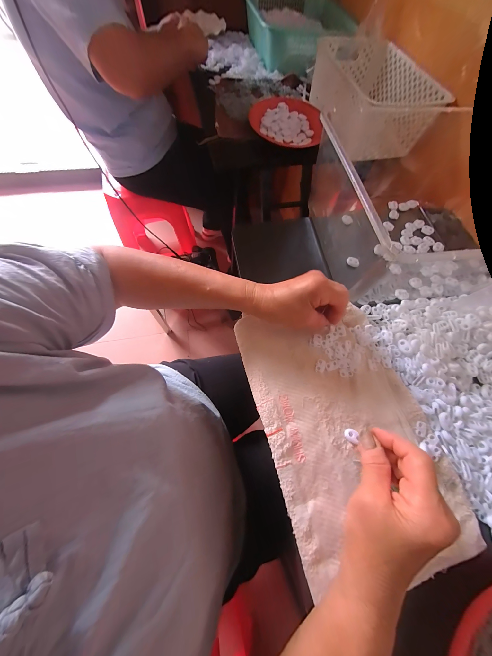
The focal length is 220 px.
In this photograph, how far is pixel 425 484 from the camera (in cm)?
17.3

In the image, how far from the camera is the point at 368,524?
7.05 inches

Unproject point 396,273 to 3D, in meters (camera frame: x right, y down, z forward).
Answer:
(0.273, -0.099, 0.394)

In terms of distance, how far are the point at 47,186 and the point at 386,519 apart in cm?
214.8

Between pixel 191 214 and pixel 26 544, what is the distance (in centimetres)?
133.7

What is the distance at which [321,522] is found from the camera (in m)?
0.238

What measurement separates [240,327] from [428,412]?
0.279m

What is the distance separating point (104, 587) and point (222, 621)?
2.252 feet

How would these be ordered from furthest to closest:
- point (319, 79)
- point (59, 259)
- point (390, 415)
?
1. point (319, 79)
2. point (390, 415)
3. point (59, 259)

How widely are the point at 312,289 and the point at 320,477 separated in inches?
8.80

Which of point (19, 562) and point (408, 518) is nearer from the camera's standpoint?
point (19, 562)

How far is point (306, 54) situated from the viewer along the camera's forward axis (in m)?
0.624

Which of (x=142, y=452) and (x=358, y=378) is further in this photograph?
(x=358, y=378)

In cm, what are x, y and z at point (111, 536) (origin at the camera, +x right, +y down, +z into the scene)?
(-9.8, 15.2, 15.8)

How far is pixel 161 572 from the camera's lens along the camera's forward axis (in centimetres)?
17.1

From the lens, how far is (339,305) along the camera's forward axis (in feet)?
0.909

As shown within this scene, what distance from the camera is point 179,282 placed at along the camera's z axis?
0.285m

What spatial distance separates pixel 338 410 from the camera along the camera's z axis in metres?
0.290

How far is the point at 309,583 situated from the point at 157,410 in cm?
23.6

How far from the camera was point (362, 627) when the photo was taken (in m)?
0.166

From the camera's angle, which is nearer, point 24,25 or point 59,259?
point 59,259

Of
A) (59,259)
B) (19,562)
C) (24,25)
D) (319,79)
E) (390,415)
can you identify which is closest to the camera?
(19,562)

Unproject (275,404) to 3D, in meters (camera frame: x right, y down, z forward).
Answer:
(0.039, 0.100, 0.283)
